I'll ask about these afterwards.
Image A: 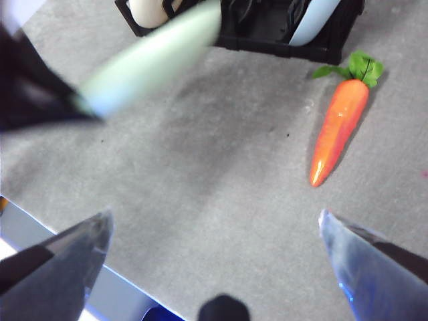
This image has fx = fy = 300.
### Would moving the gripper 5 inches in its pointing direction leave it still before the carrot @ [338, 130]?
Yes.

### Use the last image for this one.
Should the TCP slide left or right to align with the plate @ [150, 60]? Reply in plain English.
Left for the plate @ [150, 60].

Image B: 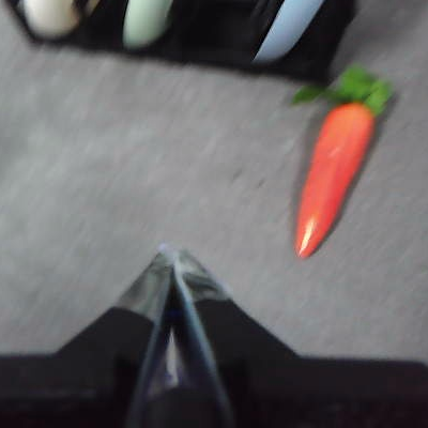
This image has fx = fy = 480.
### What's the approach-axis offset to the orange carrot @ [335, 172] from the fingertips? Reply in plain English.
Something like 9.7 inches.

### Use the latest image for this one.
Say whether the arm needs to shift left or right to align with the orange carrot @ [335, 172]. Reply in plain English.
Right.

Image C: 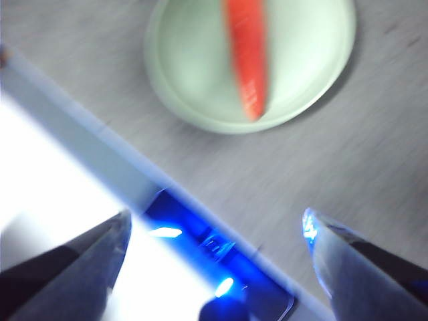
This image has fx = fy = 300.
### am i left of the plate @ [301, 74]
Yes.

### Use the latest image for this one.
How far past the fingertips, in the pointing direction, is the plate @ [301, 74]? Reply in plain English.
The plate @ [301, 74]: 7.6 inches.

